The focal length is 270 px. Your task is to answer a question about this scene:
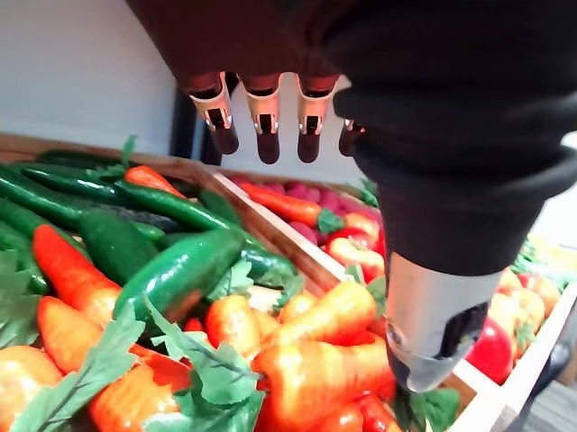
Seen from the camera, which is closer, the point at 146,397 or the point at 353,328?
the point at 146,397

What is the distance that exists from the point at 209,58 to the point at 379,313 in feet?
0.677

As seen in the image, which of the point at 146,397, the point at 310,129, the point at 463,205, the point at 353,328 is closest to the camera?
the point at 463,205

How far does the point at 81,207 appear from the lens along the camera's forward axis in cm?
30.1

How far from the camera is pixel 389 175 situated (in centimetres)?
6.4

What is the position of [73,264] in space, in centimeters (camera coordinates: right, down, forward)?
(-17.0, 3.0, 20.8)

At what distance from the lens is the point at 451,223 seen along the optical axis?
2.52 inches

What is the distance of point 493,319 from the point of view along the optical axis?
254mm

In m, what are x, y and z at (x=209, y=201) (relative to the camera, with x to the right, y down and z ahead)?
(-0.134, -0.036, 0.421)

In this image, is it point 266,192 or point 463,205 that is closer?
point 463,205

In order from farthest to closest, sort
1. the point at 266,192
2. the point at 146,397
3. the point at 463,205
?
the point at 266,192 > the point at 146,397 > the point at 463,205

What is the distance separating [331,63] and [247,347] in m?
0.191

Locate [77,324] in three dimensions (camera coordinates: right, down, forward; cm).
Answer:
(-12.4, 5.7, 15.5)

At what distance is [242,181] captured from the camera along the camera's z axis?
0.508 m

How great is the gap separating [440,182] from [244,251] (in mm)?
255

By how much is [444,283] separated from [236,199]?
37.8 cm

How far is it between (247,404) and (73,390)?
76mm

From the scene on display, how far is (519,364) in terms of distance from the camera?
242 mm

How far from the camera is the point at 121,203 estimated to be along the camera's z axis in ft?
1.099

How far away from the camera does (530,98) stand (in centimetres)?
4.5

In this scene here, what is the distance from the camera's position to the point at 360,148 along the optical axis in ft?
0.231

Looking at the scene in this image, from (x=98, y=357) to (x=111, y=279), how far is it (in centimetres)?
12.2

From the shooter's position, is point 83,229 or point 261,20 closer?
point 261,20
